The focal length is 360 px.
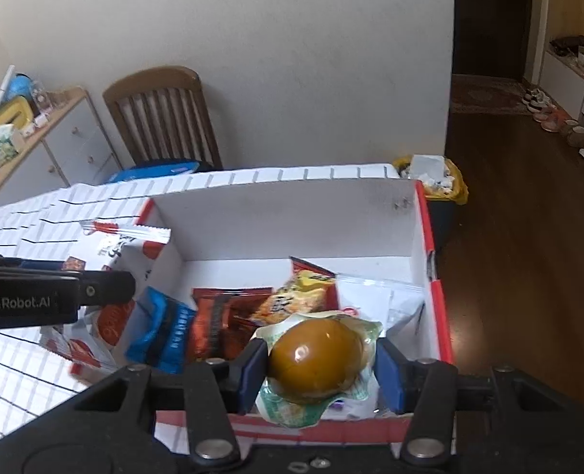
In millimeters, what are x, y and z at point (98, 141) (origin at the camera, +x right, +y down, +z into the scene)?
(-755, -379, 1215)

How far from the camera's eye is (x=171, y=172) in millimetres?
1164

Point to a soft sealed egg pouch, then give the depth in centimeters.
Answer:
(317, 360), 12.7 centimeters

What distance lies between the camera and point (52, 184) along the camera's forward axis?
0.981 m

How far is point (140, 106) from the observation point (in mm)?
1168

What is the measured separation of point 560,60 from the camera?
5.703 feet

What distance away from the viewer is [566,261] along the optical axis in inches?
45.83

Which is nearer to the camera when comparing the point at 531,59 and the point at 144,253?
the point at 144,253

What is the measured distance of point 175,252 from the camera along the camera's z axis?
41.7 cm

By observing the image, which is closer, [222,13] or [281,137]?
[222,13]

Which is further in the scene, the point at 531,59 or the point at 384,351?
the point at 531,59

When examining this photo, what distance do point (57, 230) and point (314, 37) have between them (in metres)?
0.881

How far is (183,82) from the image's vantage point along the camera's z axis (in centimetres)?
99.9

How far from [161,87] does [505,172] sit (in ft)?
5.331

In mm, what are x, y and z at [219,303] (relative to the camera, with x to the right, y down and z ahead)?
(-67, 59, 317)

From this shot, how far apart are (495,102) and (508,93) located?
0.758ft

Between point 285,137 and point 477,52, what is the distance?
201.7cm

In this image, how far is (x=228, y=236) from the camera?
15.59 inches
